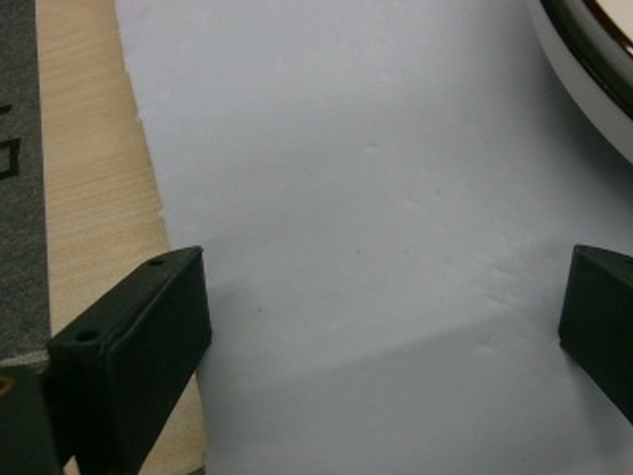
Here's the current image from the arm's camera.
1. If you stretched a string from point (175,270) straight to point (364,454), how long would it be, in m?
0.054 metres.
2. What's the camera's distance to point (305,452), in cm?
9.1 centimetres.
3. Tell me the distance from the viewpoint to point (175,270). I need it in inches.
3.1 inches.
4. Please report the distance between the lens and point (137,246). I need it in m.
0.131 metres.
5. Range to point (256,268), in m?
0.107 metres.
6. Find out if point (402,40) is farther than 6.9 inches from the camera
Nope.
